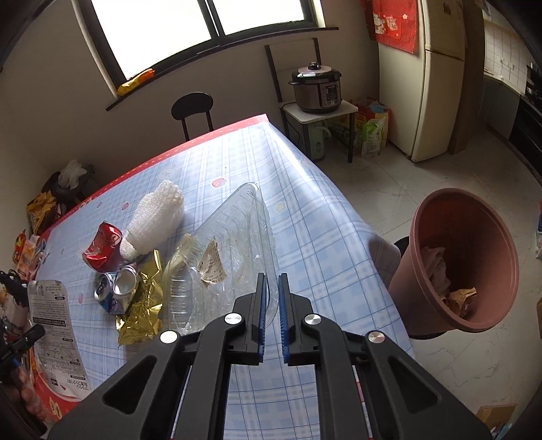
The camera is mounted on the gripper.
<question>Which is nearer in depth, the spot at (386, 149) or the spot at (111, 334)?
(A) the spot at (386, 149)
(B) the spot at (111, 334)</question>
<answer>(B) the spot at (111, 334)</answer>
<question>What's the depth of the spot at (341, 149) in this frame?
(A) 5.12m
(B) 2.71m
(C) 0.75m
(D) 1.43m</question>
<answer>(D) 1.43m</answer>
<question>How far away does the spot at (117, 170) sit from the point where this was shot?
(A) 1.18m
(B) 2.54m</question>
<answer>(A) 1.18m</answer>
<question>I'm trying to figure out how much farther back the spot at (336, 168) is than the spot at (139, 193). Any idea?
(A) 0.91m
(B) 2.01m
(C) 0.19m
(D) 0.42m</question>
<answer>(A) 0.91m</answer>
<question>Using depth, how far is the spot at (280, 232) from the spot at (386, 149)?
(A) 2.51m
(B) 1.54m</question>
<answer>(B) 1.54m</answer>
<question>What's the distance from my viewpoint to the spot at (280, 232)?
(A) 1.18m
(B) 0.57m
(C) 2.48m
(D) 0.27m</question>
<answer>(D) 0.27m</answer>
